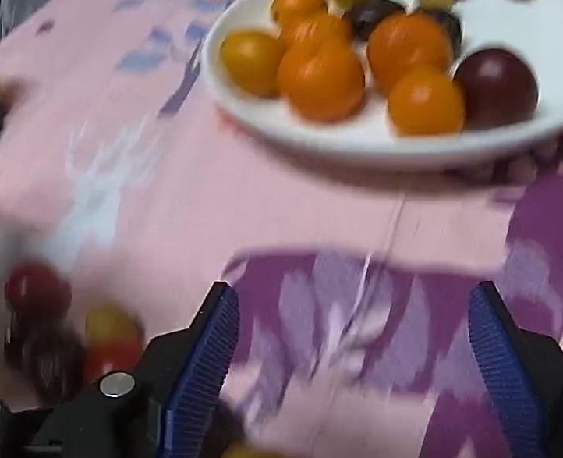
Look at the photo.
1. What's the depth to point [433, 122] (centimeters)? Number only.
18.6
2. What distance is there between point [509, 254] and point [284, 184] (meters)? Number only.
0.108
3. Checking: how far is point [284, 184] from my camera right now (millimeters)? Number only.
228
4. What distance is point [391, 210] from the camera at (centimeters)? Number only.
20.3
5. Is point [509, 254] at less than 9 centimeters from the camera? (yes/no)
no
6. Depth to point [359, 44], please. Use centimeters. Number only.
25.9
